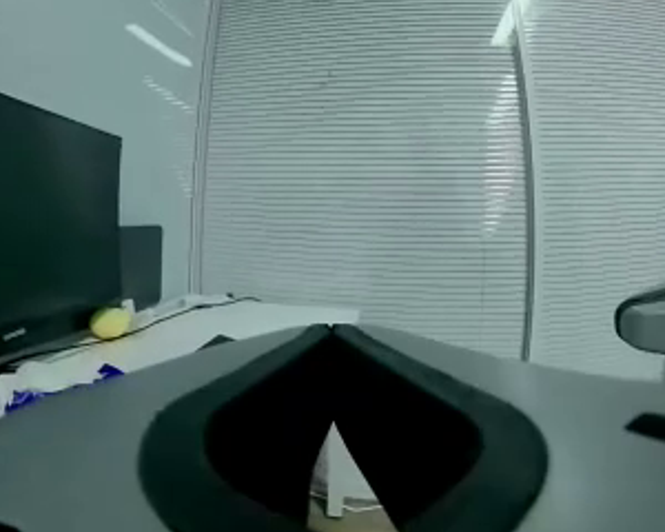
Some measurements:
quick check: the point at (264, 295) or the point at (60, 216) closer to cam?

It's the point at (60, 216).

Check: the point at (389, 7) nearer than 200 centimetres to camera? Write 1 for yes and 0 for no.

1

So how far away from us is the point at (331, 67) in this picture in centimetres?

The point at (331, 67) sits about 102.2 centimetres away.

From where this photo was taken, how far away is the point at (619, 185) in centimetres?

Roughly 93.3 centimetres from the viewpoint.

How far is the point at (389, 7) away from the point at (60, 216) in centimetres?

Roughly 118.3 centimetres.

Please tell me the depth of the point at (298, 209) as seen from the camera. Answer in centimetres.

Its depth is about 112.5 centimetres.

